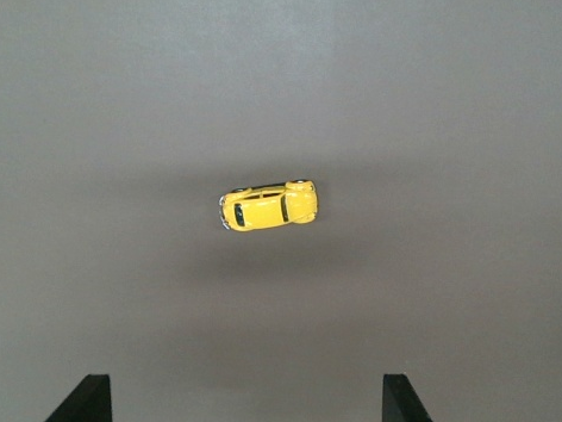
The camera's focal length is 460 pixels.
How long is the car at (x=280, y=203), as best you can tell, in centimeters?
11 centimeters
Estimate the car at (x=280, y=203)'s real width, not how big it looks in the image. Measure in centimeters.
5 centimeters
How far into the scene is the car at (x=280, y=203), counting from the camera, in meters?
0.50 meters
